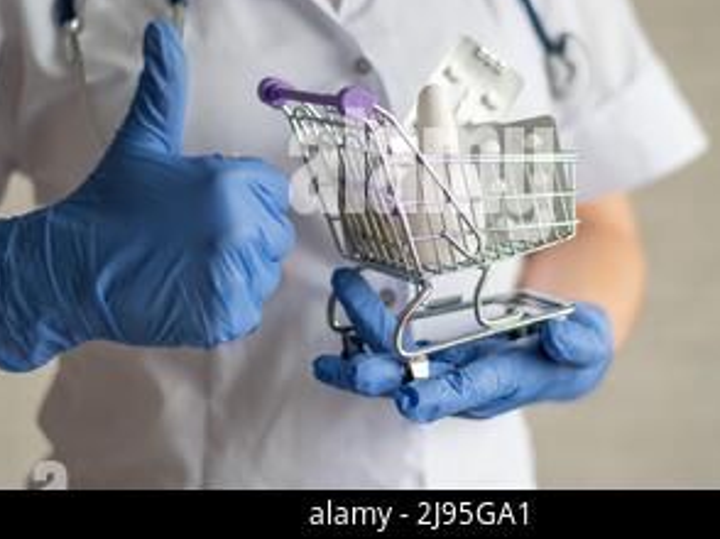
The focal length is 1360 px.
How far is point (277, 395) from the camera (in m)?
0.74
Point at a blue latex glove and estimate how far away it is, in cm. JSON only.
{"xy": [131, 243], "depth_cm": 63.9}
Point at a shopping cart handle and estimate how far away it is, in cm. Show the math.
Position in the image: (339, 101)
Endpoints: (258, 89), (373, 104)
Apparent size = sqrt((373 - 258)^2 + (104 - 89)^2) = 116 px
Actual size: about 5.3 cm
Distance from the camera = focal length * actual size / apparent size = 1360 * 5.3 / 116 = 62.1 cm
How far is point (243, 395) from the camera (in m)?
0.74
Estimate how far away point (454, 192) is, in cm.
63.8
